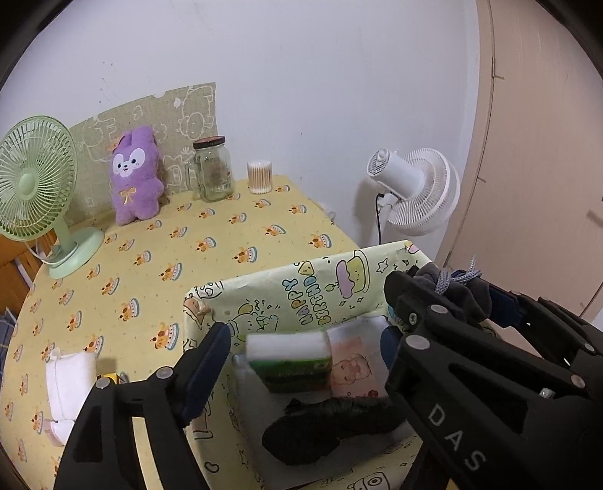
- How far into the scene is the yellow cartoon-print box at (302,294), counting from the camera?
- Around 177 mm.
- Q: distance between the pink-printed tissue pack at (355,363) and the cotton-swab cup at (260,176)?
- Around 437 mm.
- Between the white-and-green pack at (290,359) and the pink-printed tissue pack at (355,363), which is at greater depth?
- The pink-printed tissue pack.
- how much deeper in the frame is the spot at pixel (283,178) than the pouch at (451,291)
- Around 507 mm.
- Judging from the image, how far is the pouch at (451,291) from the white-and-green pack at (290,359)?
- Around 98 mm.
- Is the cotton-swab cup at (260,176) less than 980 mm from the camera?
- Yes.
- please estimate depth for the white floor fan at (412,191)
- Around 603 mm.
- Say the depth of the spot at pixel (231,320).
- Around 167 mm.
